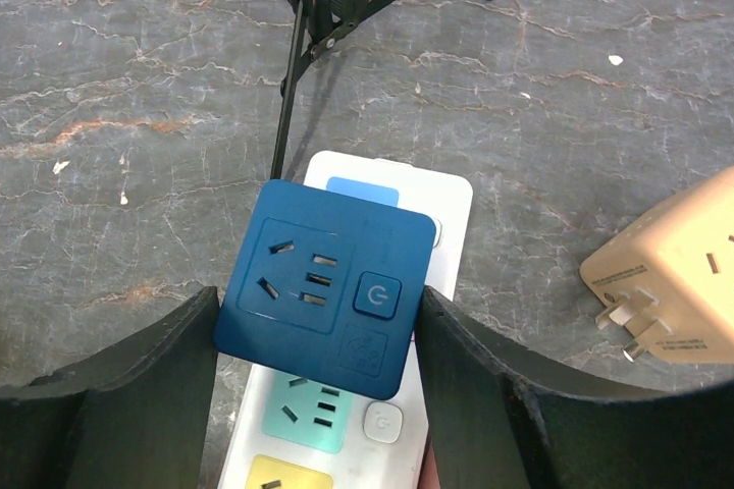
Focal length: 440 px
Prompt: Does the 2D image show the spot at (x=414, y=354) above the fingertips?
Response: No

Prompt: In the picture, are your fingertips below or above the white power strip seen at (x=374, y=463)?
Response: Above

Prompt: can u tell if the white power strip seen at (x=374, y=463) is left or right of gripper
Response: Right

